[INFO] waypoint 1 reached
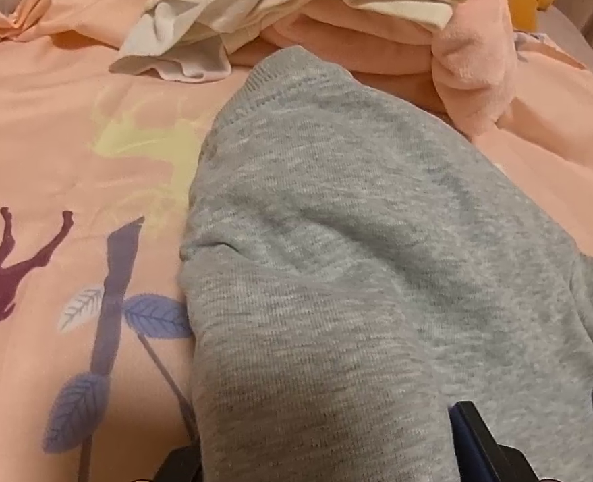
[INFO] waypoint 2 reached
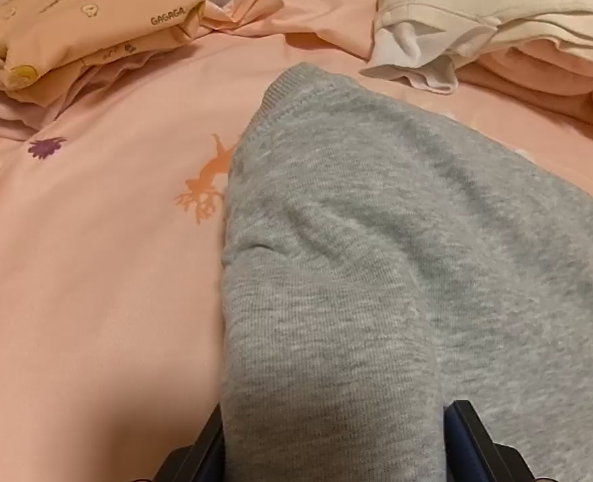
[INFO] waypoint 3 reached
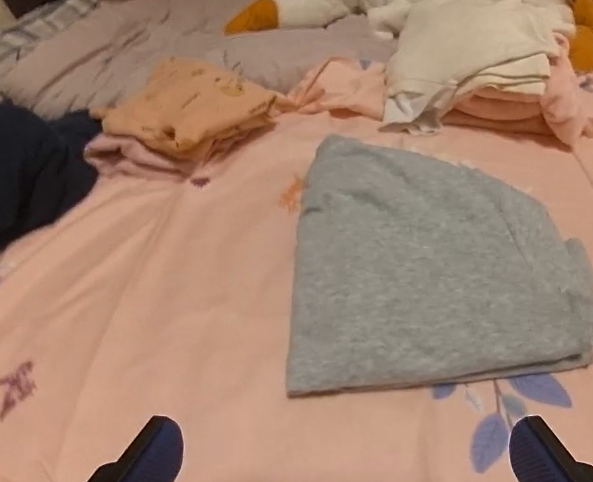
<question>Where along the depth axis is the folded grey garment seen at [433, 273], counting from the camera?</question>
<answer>28.7 cm.</answer>
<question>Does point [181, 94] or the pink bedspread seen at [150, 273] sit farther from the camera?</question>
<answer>Point [181, 94].</answer>
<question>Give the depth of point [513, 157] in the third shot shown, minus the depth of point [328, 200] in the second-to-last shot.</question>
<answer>34.1 cm.</answer>
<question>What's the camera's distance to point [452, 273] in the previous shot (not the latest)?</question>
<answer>13.1 cm.</answer>
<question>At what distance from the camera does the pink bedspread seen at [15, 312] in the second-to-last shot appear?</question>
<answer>15.1 cm.</answer>
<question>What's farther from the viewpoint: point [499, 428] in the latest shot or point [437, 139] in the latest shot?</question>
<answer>Point [437, 139] in the latest shot.</answer>
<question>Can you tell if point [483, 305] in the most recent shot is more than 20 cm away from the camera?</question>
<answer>Yes.</answer>
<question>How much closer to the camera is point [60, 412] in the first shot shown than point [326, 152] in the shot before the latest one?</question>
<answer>3.6 cm.</answer>
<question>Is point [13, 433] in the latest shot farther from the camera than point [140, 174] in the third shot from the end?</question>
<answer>Yes.</answer>
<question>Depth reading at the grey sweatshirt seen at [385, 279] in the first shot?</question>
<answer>12.5 cm.</answer>
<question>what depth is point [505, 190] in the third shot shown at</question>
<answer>34.8 cm.</answer>
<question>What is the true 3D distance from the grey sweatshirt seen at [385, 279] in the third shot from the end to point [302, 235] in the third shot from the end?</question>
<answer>2.9 cm.</answer>
